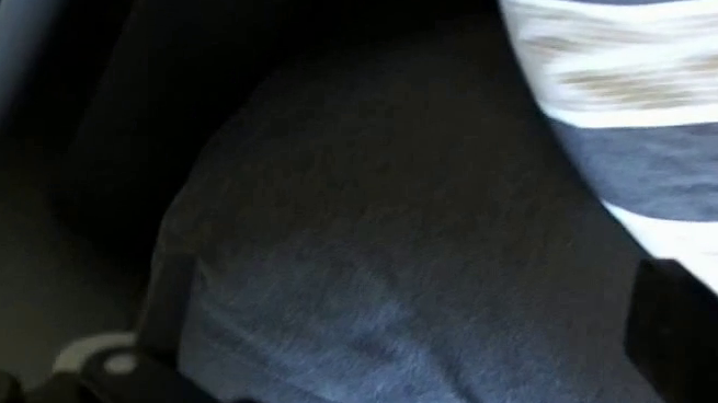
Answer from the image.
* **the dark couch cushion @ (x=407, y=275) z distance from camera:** 487 mm
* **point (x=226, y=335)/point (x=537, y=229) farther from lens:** point (x=226, y=335)
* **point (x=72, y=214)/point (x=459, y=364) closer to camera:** point (x=459, y=364)
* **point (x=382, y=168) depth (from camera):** 524 mm
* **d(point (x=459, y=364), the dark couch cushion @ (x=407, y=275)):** 60 mm
